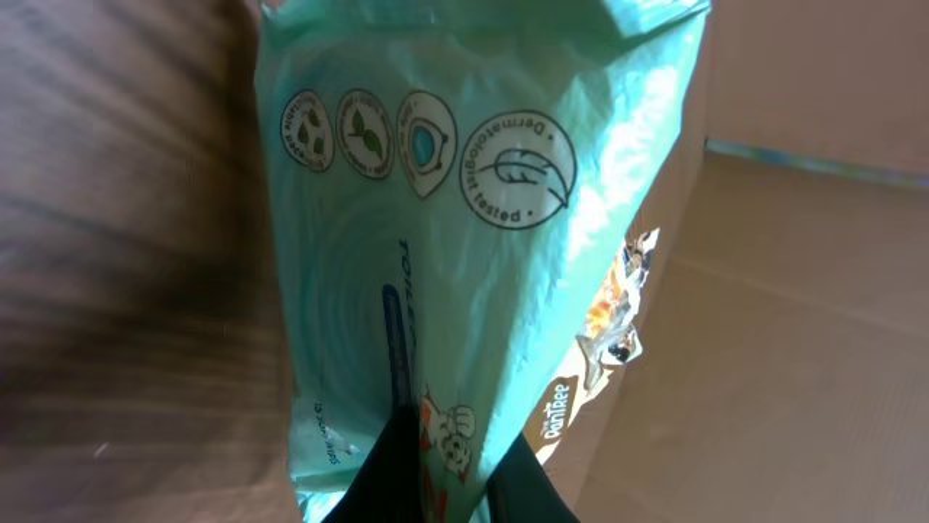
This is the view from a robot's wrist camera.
Estimate the sideways and vertical offset of the teal packet at (x=472, y=116) from the gripper's line of sight. (in centimeters) Round it.
=> right: 0; up: 6
